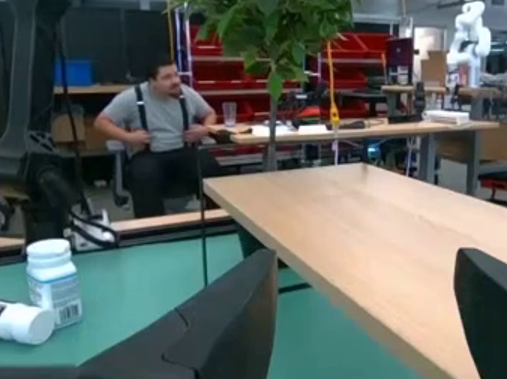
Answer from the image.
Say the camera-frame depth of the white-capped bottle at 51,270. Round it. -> 19 inches.
